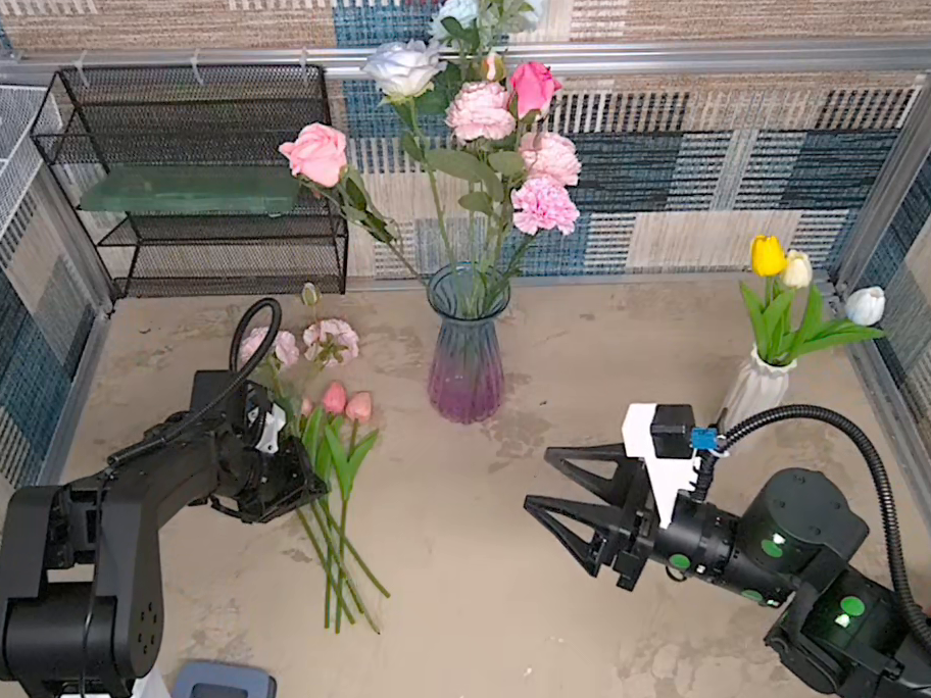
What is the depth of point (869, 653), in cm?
52.6
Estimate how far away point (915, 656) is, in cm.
51.9
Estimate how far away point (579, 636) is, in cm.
87.6
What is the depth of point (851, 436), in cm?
56.3
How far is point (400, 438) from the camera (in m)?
1.05
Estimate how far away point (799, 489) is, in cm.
53.1
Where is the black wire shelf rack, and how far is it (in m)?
(185, 172), 1.089 m
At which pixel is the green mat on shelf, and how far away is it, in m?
(140, 188), 0.995 m
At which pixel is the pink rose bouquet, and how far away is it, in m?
(475, 176), 0.872 m
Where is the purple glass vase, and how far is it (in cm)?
(468, 299), 95.5 cm
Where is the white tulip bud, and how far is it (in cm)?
(867, 304), 78.3 cm
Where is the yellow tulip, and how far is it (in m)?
(768, 258), 0.833 m
